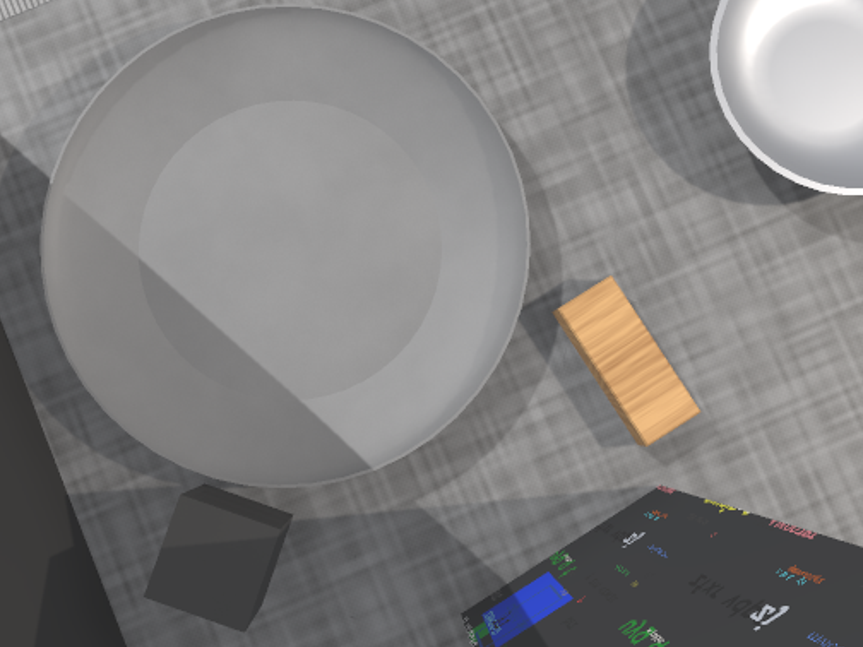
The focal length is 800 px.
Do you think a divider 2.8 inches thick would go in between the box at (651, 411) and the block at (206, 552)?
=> yes
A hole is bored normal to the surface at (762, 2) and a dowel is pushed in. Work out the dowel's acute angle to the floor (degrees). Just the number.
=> 55
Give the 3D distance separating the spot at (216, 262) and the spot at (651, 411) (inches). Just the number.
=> 7.7
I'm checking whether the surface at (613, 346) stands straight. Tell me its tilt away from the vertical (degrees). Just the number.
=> 90
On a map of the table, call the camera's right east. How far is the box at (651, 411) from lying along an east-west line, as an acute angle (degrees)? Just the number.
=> 58
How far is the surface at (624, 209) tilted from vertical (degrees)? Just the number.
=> 90
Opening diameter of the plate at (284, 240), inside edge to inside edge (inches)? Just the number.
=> 7.9
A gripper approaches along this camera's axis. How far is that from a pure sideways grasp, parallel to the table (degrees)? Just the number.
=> 84
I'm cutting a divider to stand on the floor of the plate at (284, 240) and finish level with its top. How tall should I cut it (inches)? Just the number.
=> 0.7
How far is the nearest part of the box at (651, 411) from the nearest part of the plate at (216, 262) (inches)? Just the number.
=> 0.7
